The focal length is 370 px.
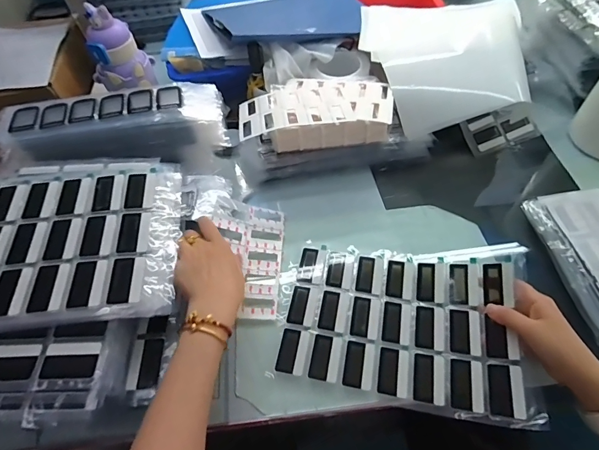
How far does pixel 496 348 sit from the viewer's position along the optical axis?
17.26 inches

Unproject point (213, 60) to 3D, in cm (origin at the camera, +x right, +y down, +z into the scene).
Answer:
(-15.5, -29.6, 67.0)

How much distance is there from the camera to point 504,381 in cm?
42.0

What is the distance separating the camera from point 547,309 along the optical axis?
417 millimetres

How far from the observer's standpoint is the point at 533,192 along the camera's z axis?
2.610ft

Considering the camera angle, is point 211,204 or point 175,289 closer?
point 175,289

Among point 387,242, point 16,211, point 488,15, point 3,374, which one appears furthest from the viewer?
point 488,15

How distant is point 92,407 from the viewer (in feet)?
1.172

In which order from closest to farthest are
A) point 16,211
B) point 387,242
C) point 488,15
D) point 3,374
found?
point 3,374 < point 16,211 < point 387,242 < point 488,15

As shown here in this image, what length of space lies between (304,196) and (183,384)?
13.65 inches

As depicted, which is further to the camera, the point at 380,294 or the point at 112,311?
the point at 380,294

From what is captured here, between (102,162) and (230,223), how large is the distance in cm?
19.5

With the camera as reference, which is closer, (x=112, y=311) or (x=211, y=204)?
(x=112, y=311)

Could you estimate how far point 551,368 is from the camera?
1.332ft

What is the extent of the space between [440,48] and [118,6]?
0.695 meters

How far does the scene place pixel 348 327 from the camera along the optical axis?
0.475 metres

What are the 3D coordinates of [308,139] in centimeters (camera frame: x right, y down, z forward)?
(1.3, -13.4, 57.9)

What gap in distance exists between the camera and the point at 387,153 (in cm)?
61.8

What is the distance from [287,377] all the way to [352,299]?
0.130m

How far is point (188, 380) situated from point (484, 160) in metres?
0.585

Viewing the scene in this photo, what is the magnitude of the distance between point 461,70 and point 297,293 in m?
0.433

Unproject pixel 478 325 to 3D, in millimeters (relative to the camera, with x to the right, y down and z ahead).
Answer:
(221, 123, 458)

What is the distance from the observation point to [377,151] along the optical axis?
618mm
